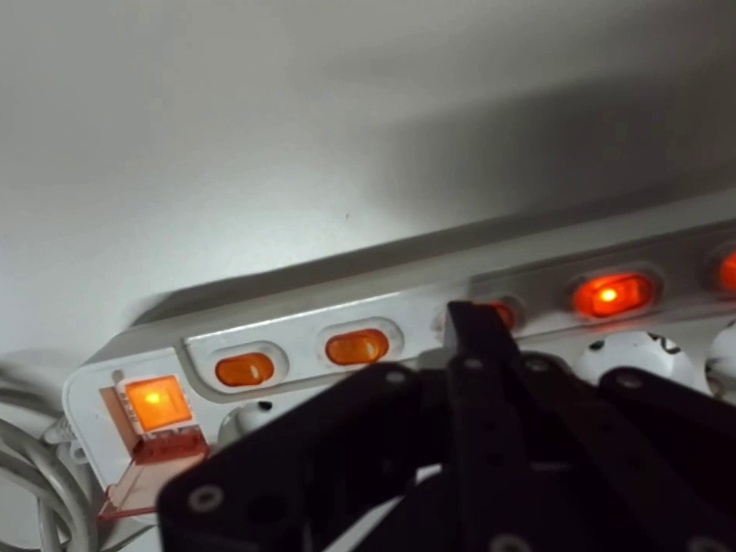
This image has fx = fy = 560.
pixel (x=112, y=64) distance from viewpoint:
20.6 cm
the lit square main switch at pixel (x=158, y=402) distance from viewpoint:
20.9 cm
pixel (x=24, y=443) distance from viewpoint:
24.8 cm
